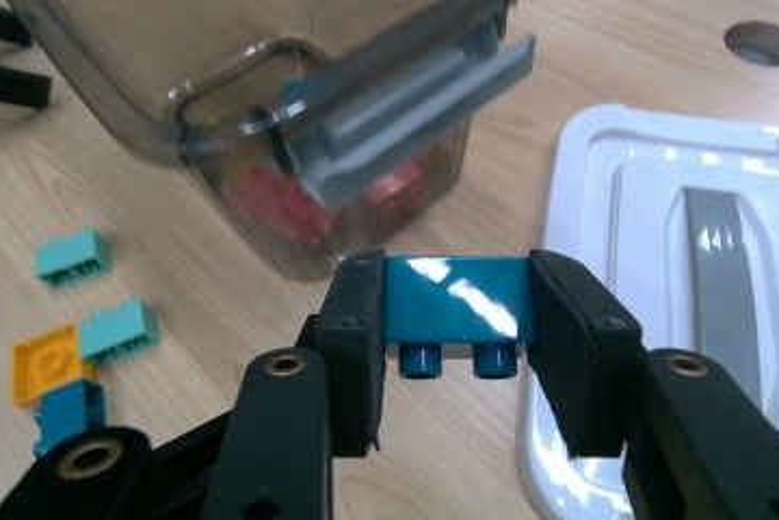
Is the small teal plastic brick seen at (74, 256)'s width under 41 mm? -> Yes
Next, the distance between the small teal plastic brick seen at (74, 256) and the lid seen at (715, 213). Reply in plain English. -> The 3D distance between the small teal plastic brick seen at (74, 256) and the lid seen at (715, 213) comes to 34 cm.
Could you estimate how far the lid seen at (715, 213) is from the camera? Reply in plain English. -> From the viewpoint of this photo, the lid seen at (715, 213) is 25 cm away.
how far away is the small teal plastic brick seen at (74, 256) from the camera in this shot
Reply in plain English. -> The small teal plastic brick seen at (74, 256) has a depth from the camera of 25 cm.
